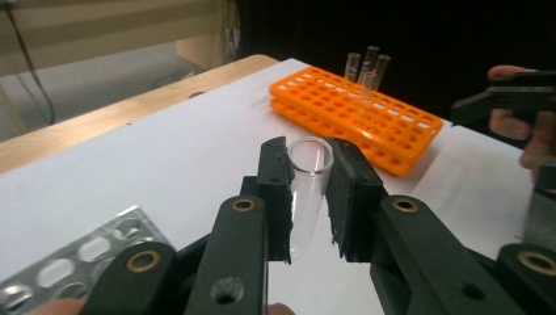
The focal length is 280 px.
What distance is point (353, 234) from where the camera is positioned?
0.082 metres

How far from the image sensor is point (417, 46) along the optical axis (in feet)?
3.151

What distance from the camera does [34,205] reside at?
300 mm

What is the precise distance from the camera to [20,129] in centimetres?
132.1

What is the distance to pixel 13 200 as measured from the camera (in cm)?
30.3

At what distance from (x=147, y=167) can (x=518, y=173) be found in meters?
0.512

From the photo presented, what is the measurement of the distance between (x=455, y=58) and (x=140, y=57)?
200.3cm

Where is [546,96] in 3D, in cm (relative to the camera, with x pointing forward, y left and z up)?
(24.2, -23.2, 5.2)

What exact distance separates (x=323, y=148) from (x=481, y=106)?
0.835ft

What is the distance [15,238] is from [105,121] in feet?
0.748

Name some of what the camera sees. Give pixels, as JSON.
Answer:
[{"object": "clear test tube", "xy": [306, 190]}]

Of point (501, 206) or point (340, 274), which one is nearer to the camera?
point (340, 274)

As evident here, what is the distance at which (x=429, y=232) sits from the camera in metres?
0.063

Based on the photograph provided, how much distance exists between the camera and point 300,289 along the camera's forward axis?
0.256m

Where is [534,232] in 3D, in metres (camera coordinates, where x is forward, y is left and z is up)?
(0.323, -0.296, -0.087)

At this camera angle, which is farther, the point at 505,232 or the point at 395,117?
the point at 395,117

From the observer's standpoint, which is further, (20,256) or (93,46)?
(93,46)

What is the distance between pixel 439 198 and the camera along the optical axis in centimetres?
35.6
